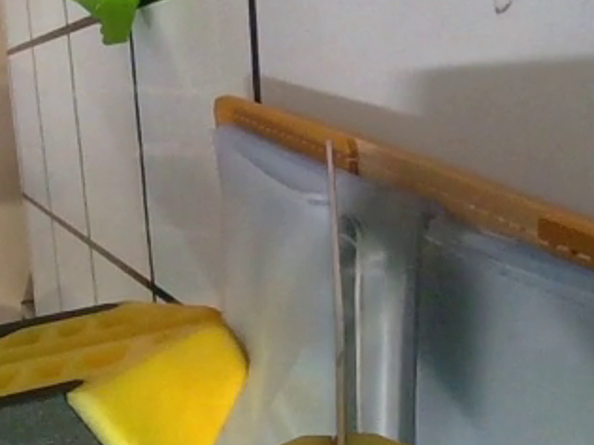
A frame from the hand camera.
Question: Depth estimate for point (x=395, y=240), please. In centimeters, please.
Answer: 12.2cm

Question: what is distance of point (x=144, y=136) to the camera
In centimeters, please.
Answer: 25.9cm

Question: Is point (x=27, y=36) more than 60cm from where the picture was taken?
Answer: No

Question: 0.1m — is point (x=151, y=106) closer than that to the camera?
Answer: No

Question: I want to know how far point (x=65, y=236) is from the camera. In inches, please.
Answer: 16.3in

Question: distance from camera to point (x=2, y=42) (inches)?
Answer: 23.3in

